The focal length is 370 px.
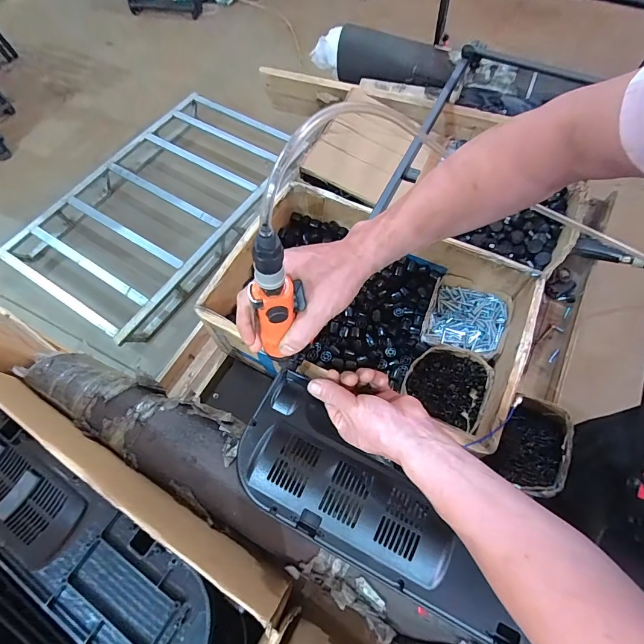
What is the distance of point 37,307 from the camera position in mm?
1638

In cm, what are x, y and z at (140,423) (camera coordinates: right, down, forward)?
(-26.2, 14.6, 54.1)

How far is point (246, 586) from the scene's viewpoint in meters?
0.402

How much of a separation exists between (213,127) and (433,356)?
74.75 inches

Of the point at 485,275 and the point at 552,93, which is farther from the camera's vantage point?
the point at 552,93

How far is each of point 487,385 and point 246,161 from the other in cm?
177.7

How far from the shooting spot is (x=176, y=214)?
6.006ft

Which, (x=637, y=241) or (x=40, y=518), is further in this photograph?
(x=637, y=241)

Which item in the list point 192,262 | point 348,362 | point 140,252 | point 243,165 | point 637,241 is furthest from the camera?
point 243,165

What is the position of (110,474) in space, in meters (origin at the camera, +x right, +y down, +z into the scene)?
(-0.264, 0.190, 0.467)

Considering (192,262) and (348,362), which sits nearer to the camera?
(348,362)

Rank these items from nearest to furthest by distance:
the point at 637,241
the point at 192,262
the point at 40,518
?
the point at 40,518 → the point at 637,241 → the point at 192,262

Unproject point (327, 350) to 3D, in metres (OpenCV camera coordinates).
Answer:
(0.010, 0.053, 0.713)

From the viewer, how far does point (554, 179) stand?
360 mm

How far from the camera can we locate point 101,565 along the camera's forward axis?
1.388ft

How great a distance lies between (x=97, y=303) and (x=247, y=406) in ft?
3.874

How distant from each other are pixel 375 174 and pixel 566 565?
0.762 metres

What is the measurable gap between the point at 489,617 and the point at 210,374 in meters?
0.591

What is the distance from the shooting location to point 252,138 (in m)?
2.093

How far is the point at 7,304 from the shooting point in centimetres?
167.3

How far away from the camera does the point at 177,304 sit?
5.307 ft

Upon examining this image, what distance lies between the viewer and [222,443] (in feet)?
1.735

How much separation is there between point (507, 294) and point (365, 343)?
0.952 feet
